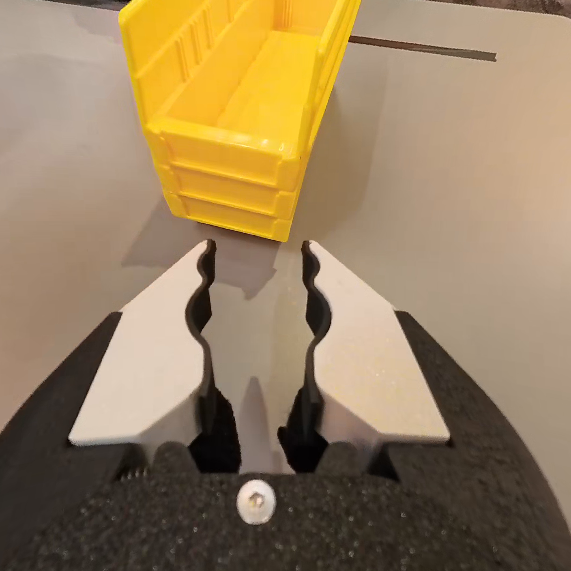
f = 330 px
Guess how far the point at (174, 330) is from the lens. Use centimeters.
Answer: 8.5 centimeters
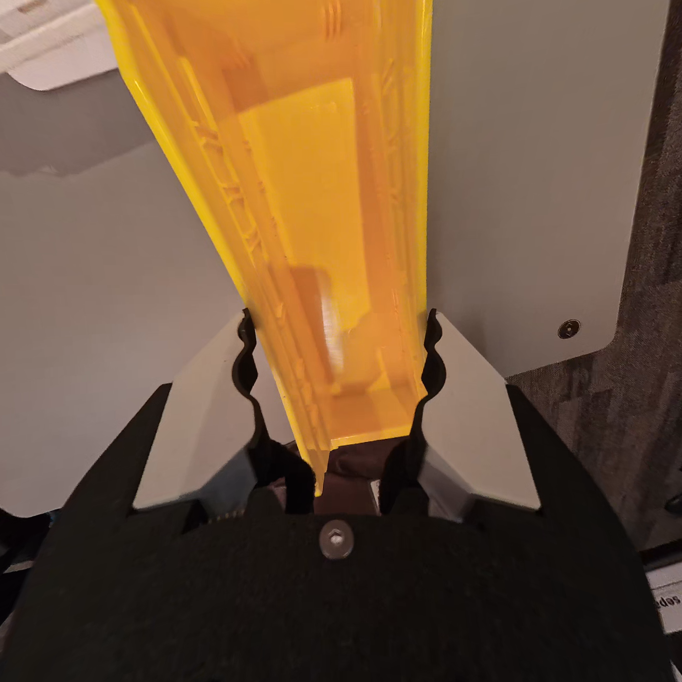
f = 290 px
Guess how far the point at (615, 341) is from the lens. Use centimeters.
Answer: 124.6 centimeters
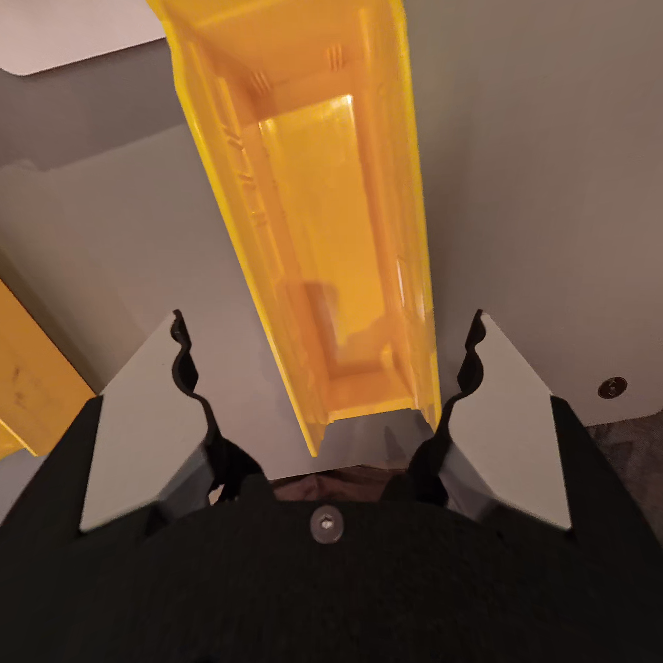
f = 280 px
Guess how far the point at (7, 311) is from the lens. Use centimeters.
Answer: 32.2 centimeters
